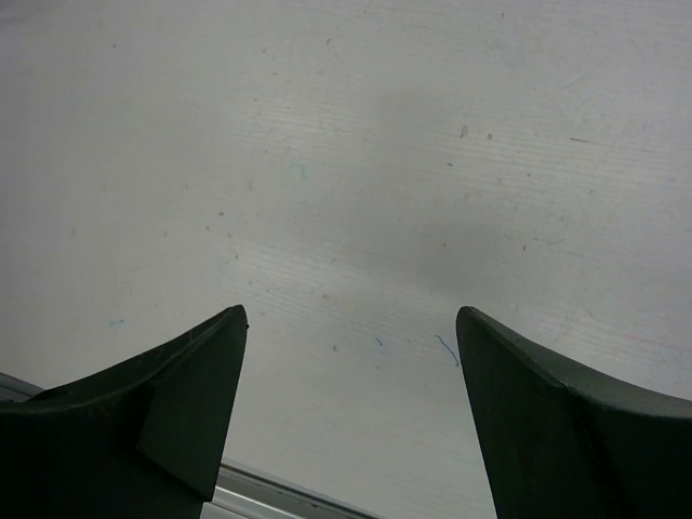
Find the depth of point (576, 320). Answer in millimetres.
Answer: ~247 mm.
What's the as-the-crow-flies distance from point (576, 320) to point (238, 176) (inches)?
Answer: ~9.2 in.
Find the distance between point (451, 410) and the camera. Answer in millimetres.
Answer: ~275 mm.
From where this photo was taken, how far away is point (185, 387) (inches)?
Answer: ~3.8 in.
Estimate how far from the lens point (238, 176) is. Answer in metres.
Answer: ~0.290 m.
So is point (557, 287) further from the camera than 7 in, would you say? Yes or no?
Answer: Yes.
